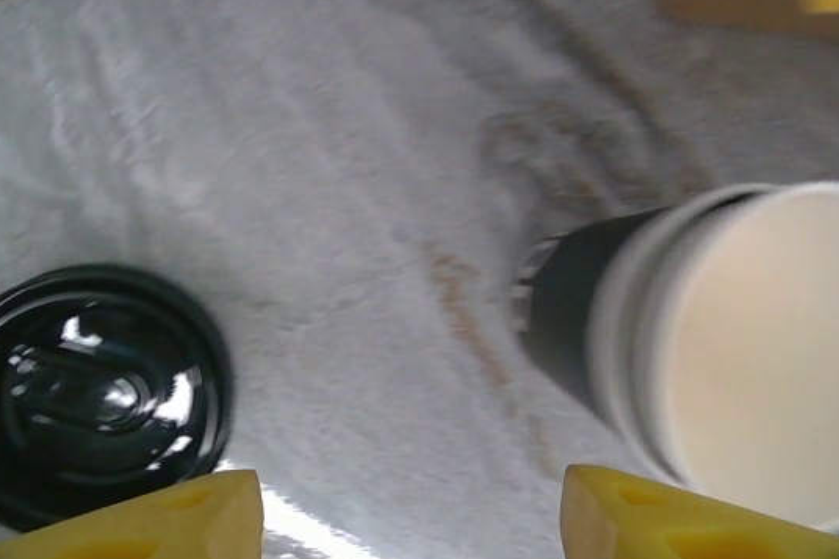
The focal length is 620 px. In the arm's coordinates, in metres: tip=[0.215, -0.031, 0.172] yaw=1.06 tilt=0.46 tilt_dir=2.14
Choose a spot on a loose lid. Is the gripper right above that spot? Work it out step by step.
Loose lid: at (80, 371)
Spot straight below the gripper: (318, 339)
Gap right in the image ≈ -0.084 m
Gap up in the image ≈ -0.004 m
Image right, in the arm's axes = (cos(yaw), sin(yaw)) = (cos(1.06), sin(1.06)) = (0.489, 0.872)
Image up, in the arm's axes = (-sin(yaw), cos(yaw)) = (-0.872, 0.489)
Move = gap right * image right + gap up * image up = -0.084 * (0.489, 0.872) + (-0.004) * (-0.872, 0.489) = (-0.038, -0.075) m
Goal = tip + move = (0.215, -0.031) + (-0.038, -0.075) = (0.177, -0.106) m
Length of the move = sqrt((-0.038)^2 + (-0.075)^2) = 0.084 m
Lined up (within 0.02 m)? 0.084 >= 0.02, so no
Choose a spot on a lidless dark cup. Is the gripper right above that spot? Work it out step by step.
Lidless dark cup: at (738, 348)
Spot straight below the gripper: (318, 339)
Gap right in the image ≈ 0.094 m
Gap up in the image ≈ 0.012 m
Image right, in the arm's axes = (cos(yaw), sin(yaw)) = (cos(1.06), sin(1.06)) = (0.489, 0.872)
Image up, in the arm's axes = (-sin(yaw), cos(yaw)) = (-0.872, 0.489)
Move = gap right * image right + gap up * image up = 0.094 * (0.489, 0.872) + 0.012 * (-0.872, 0.489) = (0.036, 0.088) m
Goal = tip + move = (0.215, -0.031) + (0.036, 0.088) = (0.251, 0.057) m
Length of the move = sqrt(0.036^2 + 0.088^2) = 0.095 m
Lined up (within 0.02 m)? 0.095 >= 0.02, so no
